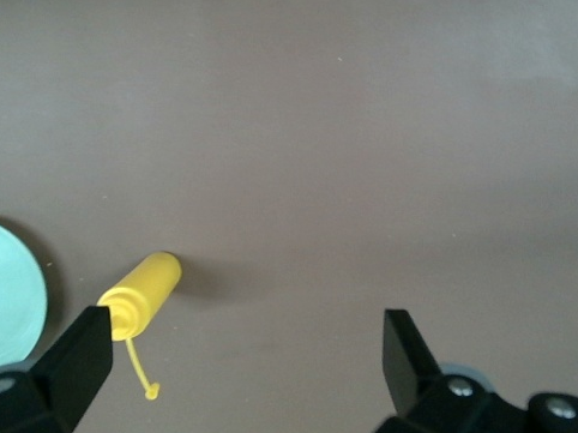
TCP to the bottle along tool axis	241 millimeters
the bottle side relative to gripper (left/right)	left
